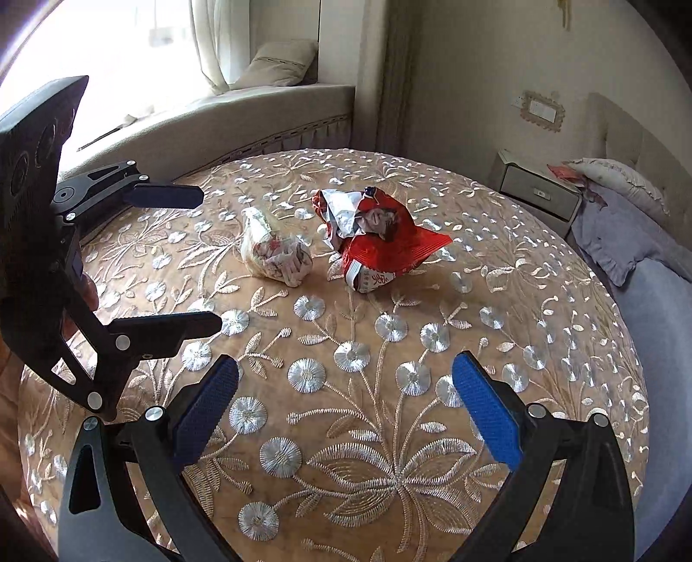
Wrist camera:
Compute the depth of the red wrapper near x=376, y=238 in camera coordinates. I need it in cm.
18.1 cm
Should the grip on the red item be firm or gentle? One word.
Gentle
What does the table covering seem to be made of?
It looks like tan fabric with shiny silvery embroidery.
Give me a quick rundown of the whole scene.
Two crumpled pieces of packaging, one mostly red and one whitish, sit on a round table with a shiny embroidered cover. Black gripper jaws with blue pads reach in from the near edge and the left. Behind the table are a bed, a nightstand and a cushioned window seat.
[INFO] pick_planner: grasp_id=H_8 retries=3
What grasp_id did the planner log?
The logged grasp_id is H_8.
